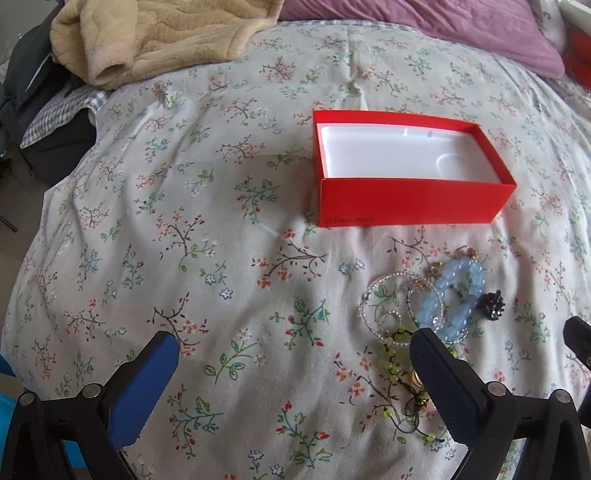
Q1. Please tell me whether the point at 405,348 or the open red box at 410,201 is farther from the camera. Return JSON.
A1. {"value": "open red box at 410,201"}

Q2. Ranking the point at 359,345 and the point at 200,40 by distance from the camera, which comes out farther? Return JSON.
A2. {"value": "point at 200,40"}

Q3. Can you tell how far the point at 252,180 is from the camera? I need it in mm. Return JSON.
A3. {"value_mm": 255}

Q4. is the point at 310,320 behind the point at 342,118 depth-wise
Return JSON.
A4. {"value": false}

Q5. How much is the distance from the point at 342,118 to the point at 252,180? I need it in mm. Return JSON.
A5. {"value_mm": 106}

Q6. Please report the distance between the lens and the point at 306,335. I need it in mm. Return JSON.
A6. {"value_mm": 180}

